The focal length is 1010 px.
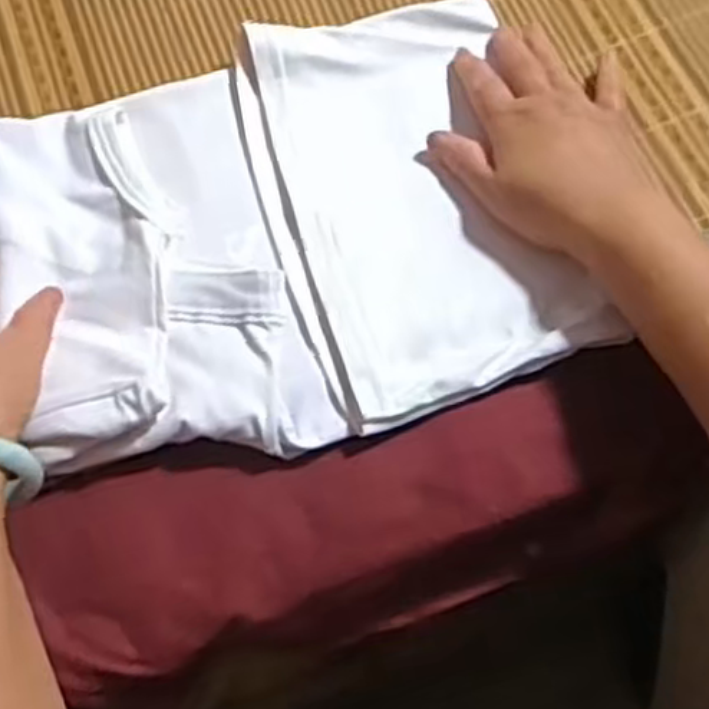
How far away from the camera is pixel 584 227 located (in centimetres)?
53.2

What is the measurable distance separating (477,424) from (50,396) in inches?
8.89

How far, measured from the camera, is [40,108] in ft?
2.124

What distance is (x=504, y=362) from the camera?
0.551 meters

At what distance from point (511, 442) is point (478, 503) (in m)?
0.037

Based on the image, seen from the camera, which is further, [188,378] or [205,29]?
[205,29]

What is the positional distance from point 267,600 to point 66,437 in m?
0.134

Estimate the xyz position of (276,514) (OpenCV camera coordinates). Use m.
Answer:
(-0.042, 0.086, 0.540)

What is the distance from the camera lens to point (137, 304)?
1.834ft

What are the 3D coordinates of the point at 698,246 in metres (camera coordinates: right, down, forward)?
(0.174, -0.055, 0.511)

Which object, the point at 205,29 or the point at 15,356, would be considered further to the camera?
the point at 205,29

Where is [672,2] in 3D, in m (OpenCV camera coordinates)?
(0.209, -0.231, 0.667)

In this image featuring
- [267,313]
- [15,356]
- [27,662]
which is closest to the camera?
[27,662]

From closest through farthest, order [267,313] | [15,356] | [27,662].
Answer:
[27,662] → [15,356] → [267,313]

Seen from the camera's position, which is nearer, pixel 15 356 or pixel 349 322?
pixel 15 356

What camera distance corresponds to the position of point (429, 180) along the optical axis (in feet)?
2.003

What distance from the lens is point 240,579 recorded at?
52.7cm

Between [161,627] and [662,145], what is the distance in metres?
0.406

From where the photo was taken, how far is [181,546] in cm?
53.6

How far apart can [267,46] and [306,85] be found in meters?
0.035

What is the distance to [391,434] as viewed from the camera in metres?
0.549

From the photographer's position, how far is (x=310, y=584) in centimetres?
53.8

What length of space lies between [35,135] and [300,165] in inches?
6.32
